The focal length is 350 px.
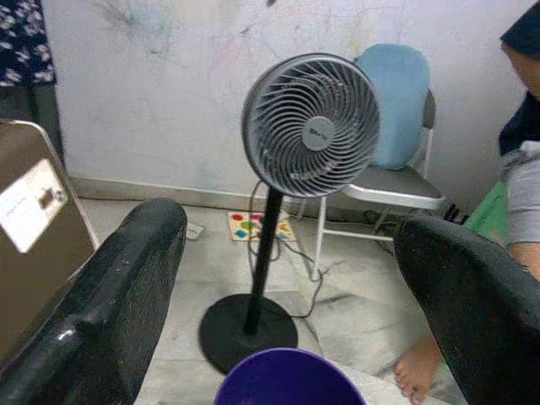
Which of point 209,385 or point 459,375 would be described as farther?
point 209,385

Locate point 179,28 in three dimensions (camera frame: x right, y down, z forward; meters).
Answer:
(-0.329, -0.620, 1.206)

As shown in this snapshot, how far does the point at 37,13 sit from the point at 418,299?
3.959ft

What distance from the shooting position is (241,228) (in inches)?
56.91

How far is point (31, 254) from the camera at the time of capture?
0.310 metres

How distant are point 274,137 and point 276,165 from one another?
2.10 inches

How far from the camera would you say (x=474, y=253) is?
73mm

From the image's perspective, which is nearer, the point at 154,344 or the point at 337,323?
the point at 154,344

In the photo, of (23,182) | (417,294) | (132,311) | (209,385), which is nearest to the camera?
(132,311)

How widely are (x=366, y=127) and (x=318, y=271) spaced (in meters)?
0.777

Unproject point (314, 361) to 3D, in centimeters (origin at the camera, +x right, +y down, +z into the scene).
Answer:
(8.0, 30.1, 65.2)

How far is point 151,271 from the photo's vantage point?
7.1 cm

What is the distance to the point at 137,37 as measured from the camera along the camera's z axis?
1.205 metres

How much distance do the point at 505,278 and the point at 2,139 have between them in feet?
1.274

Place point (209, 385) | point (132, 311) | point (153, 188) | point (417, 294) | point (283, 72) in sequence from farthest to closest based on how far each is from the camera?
point (153, 188) → point (209, 385) → point (283, 72) → point (417, 294) → point (132, 311)

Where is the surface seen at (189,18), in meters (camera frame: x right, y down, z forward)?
(-0.290, -0.647, 1.195)

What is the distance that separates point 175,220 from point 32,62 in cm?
116.0

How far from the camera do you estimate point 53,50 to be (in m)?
1.196

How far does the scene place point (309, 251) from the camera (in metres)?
1.391

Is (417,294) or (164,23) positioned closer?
(417,294)

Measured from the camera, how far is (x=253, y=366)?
63.6cm

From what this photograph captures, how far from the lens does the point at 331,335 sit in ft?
3.466

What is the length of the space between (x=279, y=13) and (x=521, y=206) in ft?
3.193
